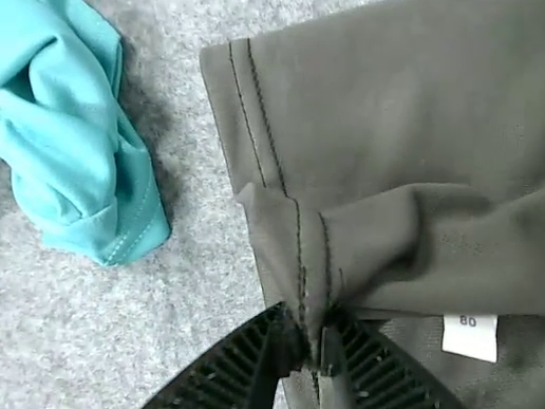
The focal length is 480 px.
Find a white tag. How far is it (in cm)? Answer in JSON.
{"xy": [470, 336], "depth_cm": 15.8}
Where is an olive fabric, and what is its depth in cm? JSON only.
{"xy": [445, 151], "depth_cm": 16.2}
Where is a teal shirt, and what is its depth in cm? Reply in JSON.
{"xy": [74, 151], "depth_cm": 15.4}
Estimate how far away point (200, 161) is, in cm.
18.6
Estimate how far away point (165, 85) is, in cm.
18.8
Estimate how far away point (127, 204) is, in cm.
16.9
